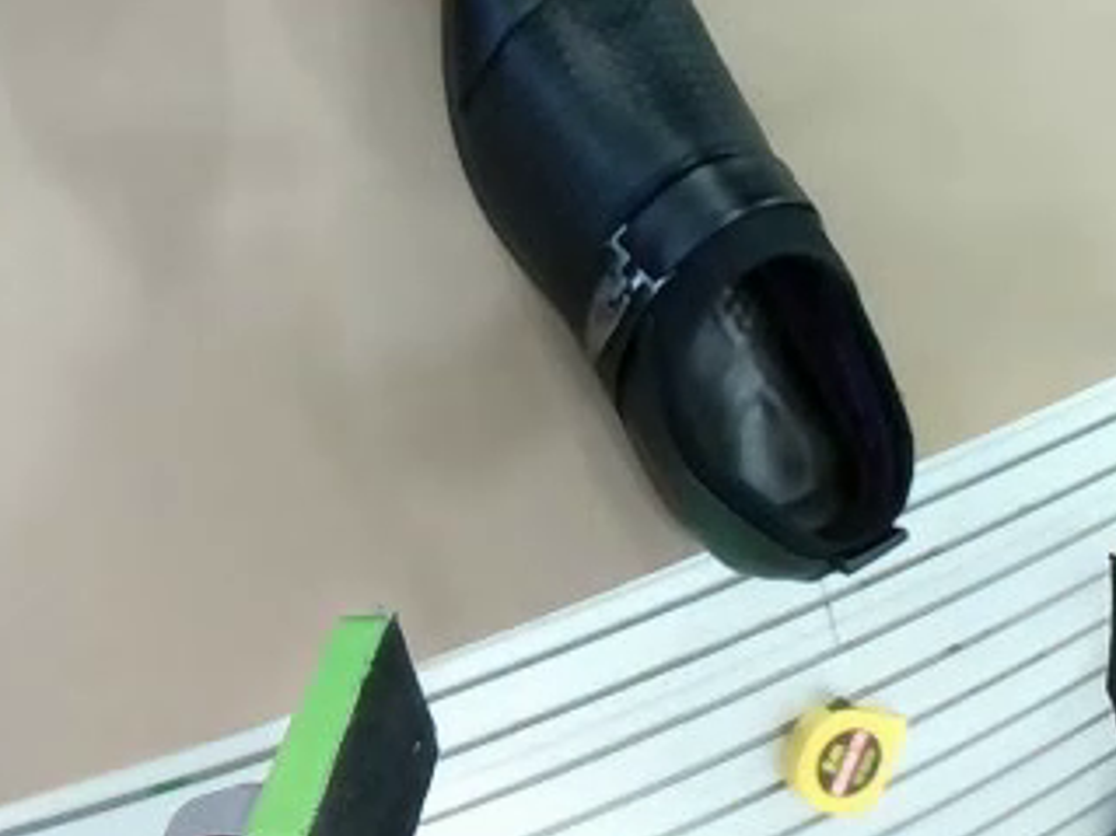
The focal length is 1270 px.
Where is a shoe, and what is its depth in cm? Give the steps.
Location: (624, 176)
Opposite edges: (532, 275), (764, 144)
Apparent size = √((764 - 532)² + (275 - 144)²) = 266 px
Real size ≈ 9.0 cm
Depth = focal length × real size / apparent size = 1270 × 9.0 / 266 = 43.0 cm
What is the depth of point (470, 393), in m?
0.449
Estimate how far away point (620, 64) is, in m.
0.409
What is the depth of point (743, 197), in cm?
40.2
